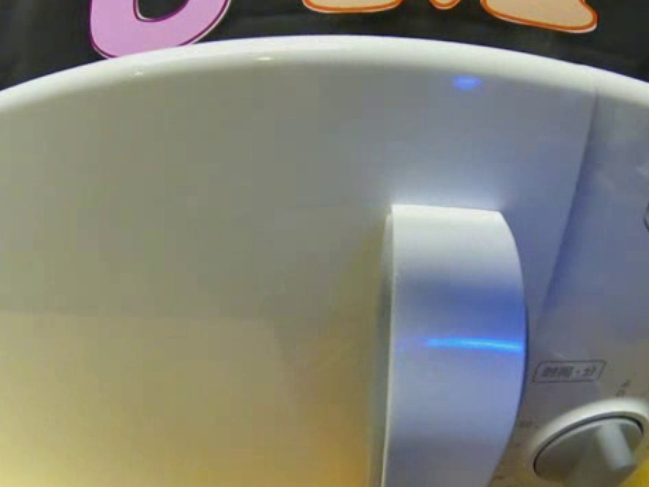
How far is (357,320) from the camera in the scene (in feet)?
0.299

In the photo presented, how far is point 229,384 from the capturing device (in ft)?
0.341

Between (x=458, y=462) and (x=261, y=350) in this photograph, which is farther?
(x=261, y=350)

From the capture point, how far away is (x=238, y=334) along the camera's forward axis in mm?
96

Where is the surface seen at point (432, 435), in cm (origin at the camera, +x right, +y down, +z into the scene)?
(1.6, 3.2, 5.8)

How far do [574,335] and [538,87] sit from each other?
6.3cm

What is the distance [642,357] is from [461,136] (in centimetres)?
8.0

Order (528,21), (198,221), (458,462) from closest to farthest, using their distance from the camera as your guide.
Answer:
1. (458,462)
2. (198,221)
3. (528,21)

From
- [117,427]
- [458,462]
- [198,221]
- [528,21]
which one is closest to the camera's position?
[458,462]

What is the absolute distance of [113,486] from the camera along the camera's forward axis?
14.1 centimetres

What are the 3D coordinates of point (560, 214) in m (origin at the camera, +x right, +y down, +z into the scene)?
(0.044, -0.008, 0.075)

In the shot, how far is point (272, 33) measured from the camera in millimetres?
503

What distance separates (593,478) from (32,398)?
0.185 metres

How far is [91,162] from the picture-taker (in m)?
0.082

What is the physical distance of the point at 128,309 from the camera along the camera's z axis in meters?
0.097

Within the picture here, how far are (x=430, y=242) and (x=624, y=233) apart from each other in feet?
0.144

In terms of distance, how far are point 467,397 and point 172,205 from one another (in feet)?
0.221

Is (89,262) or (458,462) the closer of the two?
(458,462)

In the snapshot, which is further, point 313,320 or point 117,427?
point 117,427

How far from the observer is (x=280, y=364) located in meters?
0.099

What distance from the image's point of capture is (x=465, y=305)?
2.45 inches

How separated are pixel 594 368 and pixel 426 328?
0.064 metres

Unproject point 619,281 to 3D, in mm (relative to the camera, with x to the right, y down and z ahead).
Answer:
(63, 7, 79)
